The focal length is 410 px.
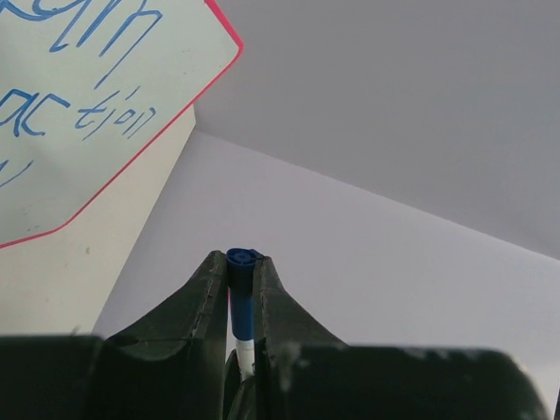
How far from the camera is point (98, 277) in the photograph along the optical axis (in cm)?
69.3

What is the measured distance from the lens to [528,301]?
909 millimetres

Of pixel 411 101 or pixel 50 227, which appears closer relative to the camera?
pixel 50 227

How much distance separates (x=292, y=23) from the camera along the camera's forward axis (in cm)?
60.0

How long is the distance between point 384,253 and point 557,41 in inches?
20.54

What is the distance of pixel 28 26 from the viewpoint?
7.17 inches

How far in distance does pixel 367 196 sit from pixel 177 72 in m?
0.686

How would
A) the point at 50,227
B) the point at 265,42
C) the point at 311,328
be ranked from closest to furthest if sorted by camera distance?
the point at 311,328, the point at 50,227, the point at 265,42

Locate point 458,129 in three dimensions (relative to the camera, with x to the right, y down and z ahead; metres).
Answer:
(0.284, -0.129, 0.673)

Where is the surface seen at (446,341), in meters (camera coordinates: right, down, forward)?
(0.342, 0.273, 0.860)

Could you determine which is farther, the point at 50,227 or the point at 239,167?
the point at 239,167

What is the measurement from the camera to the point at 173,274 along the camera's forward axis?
84.0cm

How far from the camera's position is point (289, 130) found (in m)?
0.846

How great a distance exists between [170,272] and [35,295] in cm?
34.0

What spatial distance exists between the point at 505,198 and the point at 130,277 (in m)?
0.751

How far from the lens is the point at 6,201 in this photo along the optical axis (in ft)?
1.012

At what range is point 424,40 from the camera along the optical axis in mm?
552

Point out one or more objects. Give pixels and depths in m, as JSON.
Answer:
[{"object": "blue cap", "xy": [239, 260], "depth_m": 0.131}]
